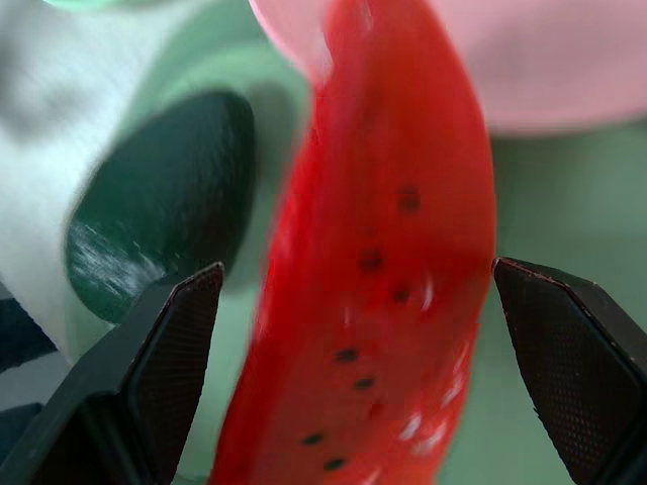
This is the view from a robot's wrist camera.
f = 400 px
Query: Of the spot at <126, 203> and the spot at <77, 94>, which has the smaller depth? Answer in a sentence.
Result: The closer one is the spot at <126, 203>.
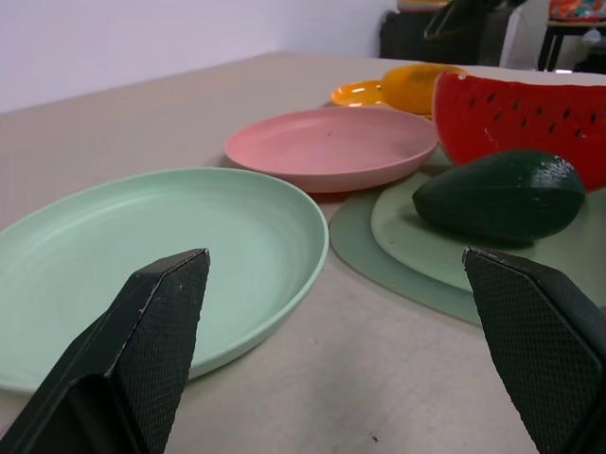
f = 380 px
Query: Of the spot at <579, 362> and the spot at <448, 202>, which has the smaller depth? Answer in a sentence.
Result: The closer one is the spot at <579, 362>.
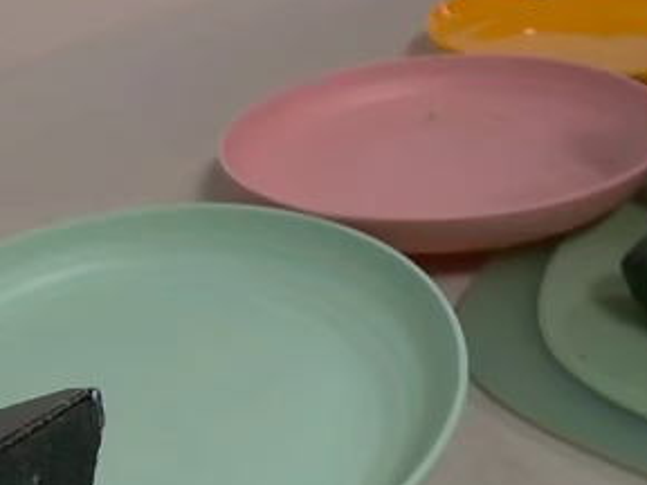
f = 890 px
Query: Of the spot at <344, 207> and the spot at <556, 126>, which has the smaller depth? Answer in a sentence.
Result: The closer one is the spot at <344, 207>.
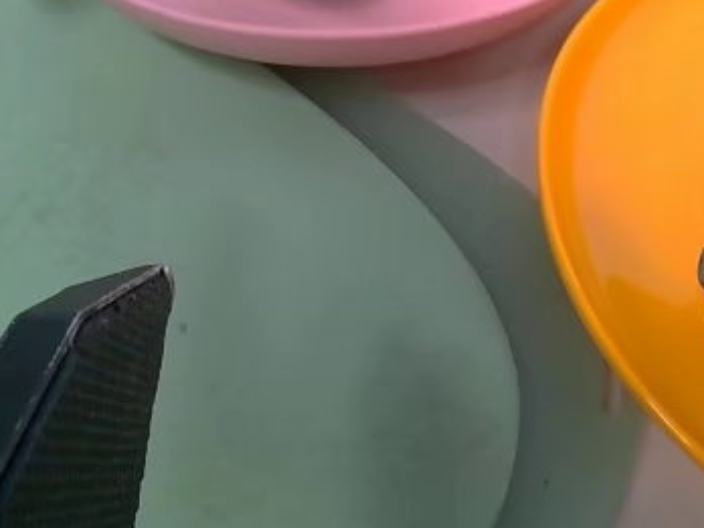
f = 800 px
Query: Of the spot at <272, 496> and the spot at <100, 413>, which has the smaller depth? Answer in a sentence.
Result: The closer one is the spot at <100, 413>.
